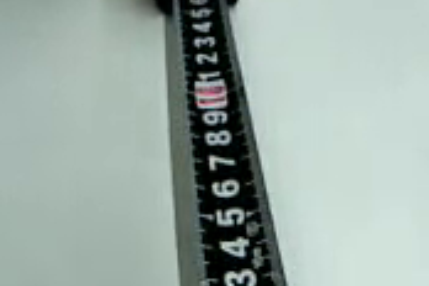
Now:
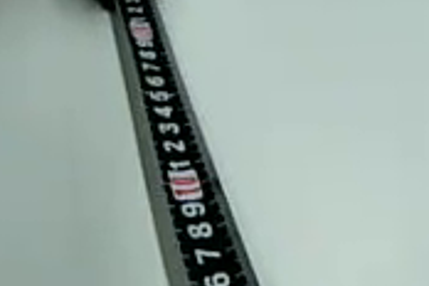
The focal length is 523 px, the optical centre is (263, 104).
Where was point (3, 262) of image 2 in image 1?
out of view
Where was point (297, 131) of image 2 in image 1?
[368, 222]
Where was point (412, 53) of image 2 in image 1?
out of view
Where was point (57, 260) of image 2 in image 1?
out of view
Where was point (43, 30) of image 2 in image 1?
[81, 24]
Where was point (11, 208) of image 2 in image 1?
[0, 250]
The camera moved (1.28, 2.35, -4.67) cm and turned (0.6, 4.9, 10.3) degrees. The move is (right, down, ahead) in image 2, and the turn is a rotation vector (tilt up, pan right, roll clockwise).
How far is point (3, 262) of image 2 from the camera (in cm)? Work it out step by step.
In image 1: out of view, so can't triangulate
Depth by eye ≈ 17.2 cm
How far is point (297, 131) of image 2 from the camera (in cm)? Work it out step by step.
In image 1: (368, 222)
Lens distortion: small
Corrected for the turn = (368, 222) rotated by (-0.6, -4.9, -10.3) degrees = (342, 209)
Parallax in y = 209 - 131 = 78 px
Pixels from centre = 209 - 104 = 105 px
Depth = (focal length × move down - pixels from centre × move ahead) / parallax = (523 × 2.35 - 105 × (-4.67)) / 78 = (1229.05 - (-490.35)) / 78 = 1719.4 / 78 = 22.0 cm
